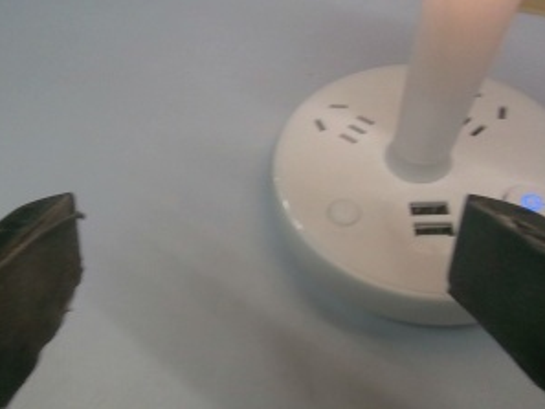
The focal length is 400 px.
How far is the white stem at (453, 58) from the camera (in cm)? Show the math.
True span ≈ 2.1 cm
Edge pixels: (415, 41), (485, 73)
Apparent span = √((485 - 415)² + (73 - 41)²) = 77 px
Depth = focal length · true span / apparent span = 400 · 2.1 / 77 = 10.9 cm
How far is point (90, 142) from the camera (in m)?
0.243
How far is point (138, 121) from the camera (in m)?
0.245
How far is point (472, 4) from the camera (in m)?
0.097
